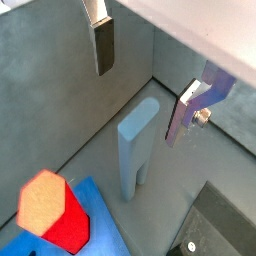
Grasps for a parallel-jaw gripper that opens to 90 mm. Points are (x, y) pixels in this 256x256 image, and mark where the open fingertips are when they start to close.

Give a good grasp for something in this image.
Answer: [[112, 156], [159, 120]]

